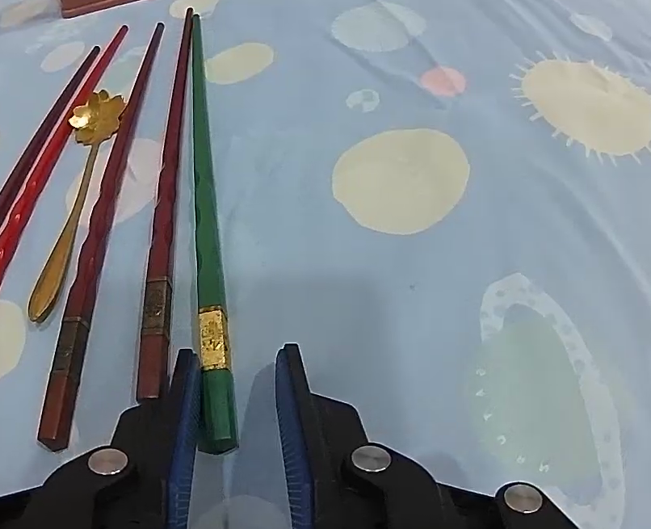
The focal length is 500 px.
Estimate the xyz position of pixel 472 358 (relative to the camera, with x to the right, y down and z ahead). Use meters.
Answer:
(0.038, 0.024, 0.123)

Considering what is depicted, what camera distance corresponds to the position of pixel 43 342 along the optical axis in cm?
13.7

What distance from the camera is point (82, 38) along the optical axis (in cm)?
26.6

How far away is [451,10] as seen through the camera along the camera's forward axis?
0.739 ft

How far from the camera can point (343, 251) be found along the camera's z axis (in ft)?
0.482

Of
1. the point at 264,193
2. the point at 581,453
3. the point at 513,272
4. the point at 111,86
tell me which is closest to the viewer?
the point at 581,453

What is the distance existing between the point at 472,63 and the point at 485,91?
22 millimetres

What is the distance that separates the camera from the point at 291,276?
143 mm

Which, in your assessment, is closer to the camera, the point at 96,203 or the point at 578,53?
the point at 96,203

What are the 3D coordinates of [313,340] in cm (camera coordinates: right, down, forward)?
(-0.3, 2.0, 13.0)

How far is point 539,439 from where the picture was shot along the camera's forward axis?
0.108 m

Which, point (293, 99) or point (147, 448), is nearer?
point (147, 448)

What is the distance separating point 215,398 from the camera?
0.389 feet

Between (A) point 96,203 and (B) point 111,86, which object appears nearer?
(A) point 96,203

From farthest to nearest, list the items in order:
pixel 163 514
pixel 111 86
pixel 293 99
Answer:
pixel 111 86 > pixel 293 99 > pixel 163 514

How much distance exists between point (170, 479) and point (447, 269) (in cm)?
9.4

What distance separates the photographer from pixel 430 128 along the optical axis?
175 mm

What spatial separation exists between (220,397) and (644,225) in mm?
139

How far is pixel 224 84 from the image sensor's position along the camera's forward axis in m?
0.208

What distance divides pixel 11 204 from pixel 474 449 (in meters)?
0.193

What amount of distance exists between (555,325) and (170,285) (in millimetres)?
111

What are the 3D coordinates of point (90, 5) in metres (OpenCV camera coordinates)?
(-0.162, -0.187, 0.295)

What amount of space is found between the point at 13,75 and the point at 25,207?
0.148 meters
